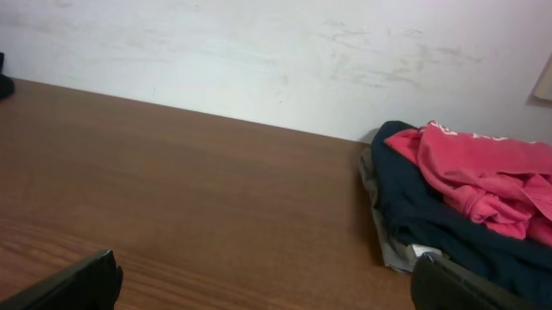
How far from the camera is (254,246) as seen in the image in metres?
0.34

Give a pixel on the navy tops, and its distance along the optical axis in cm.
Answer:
(424,211), 32.9 cm

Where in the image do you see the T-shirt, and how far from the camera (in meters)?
(492,175), 0.355 meters

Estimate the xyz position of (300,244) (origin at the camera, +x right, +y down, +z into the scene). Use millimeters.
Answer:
(27, 100, 356)

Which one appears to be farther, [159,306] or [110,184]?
[110,184]

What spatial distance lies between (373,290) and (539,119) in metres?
0.47

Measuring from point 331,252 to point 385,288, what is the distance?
0.06 metres

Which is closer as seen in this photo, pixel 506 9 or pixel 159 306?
pixel 159 306

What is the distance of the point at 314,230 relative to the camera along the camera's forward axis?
0.38 m

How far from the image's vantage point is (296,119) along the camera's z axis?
2.051ft

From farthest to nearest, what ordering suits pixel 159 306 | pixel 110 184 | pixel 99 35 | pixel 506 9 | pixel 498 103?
1. pixel 99 35
2. pixel 498 103
3. pixel 506 9
4. pixel 110 184
5. pixel 159 306

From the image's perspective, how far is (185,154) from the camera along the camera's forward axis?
1.626ft

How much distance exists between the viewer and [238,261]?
32.2cm

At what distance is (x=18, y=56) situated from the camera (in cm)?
66.8

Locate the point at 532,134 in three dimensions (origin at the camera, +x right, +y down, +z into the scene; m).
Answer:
(0.446, -0.037, 0.562)

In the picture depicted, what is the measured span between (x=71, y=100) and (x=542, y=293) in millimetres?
760

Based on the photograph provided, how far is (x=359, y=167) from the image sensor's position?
532 millimetres

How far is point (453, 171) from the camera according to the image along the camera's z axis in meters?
0.38

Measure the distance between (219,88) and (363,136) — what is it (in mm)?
296

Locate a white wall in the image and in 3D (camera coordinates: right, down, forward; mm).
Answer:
[248, 44], at (-51, -202, 574)
